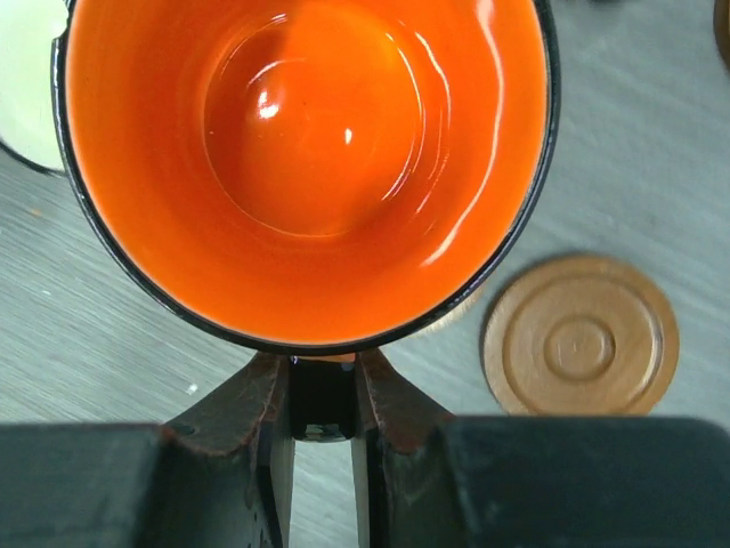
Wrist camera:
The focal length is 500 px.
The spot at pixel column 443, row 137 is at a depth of 0.134 meters.
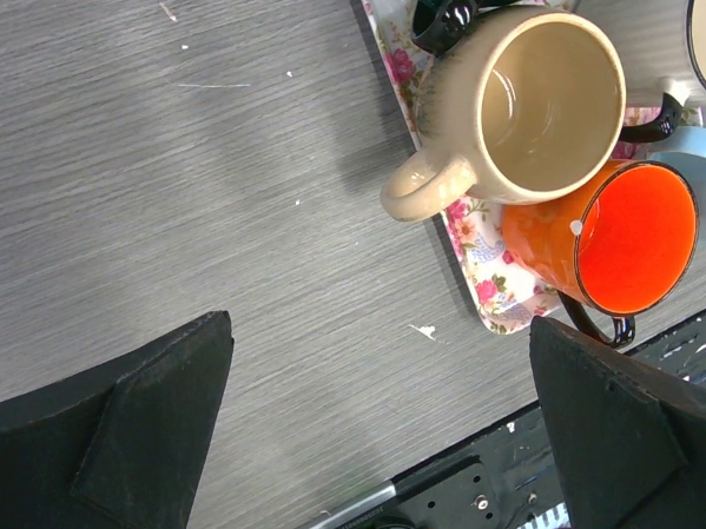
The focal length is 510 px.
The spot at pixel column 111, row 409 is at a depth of 0.089 meters.
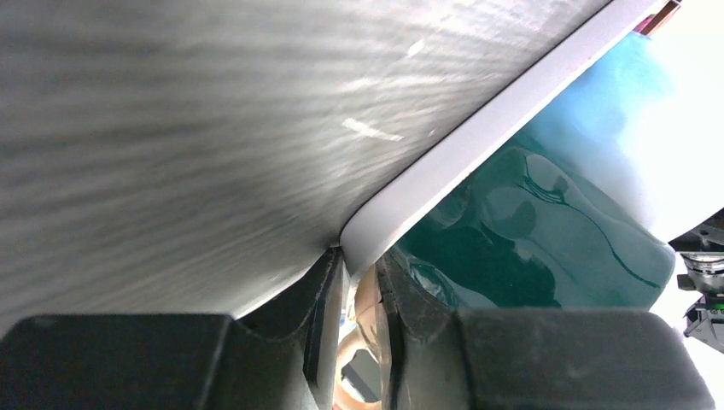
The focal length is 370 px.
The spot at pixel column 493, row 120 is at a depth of 0.135 meters.
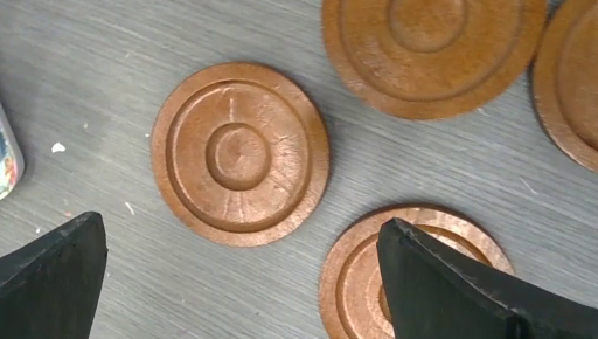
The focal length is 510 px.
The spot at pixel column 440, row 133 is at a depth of 0.282 meters.
